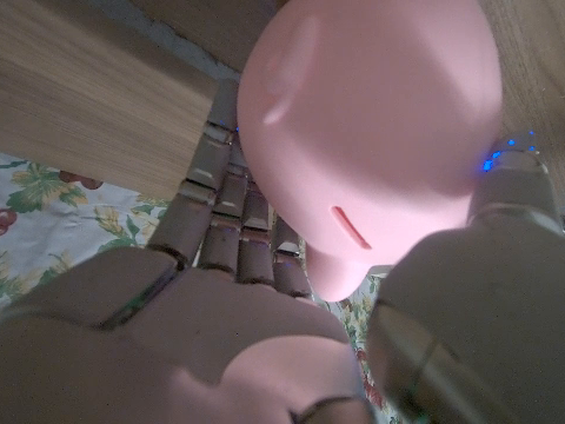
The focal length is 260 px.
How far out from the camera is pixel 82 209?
1.163 ft

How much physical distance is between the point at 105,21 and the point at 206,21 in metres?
0.06

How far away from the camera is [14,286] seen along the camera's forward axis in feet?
0.98

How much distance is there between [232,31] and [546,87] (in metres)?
0.24

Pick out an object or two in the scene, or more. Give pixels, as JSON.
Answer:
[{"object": "piggy bank", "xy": [372, 130]}]

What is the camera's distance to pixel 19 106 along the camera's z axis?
0.25m

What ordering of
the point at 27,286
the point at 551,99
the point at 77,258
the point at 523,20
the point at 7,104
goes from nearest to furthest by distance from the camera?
1. the point at 523,20
2. the point at 551,99
3. the point at 7,104
4. the point at 27,286
5. the point at 77,258

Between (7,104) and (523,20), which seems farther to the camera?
(7,104)

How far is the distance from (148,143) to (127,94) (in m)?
0.06

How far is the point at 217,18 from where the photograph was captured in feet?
0.56

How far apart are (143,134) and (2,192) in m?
0.18

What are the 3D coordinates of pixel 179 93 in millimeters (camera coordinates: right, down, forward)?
(-84, -90, 227)

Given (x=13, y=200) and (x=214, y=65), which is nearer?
(x=214, y=65)

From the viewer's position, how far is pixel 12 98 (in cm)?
24.3

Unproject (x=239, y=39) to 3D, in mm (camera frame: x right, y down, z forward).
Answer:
(-28, -106, 182)

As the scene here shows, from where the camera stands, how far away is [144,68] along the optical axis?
0.683 feet

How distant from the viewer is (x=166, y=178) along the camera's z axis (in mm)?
355

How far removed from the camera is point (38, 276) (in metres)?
0.31
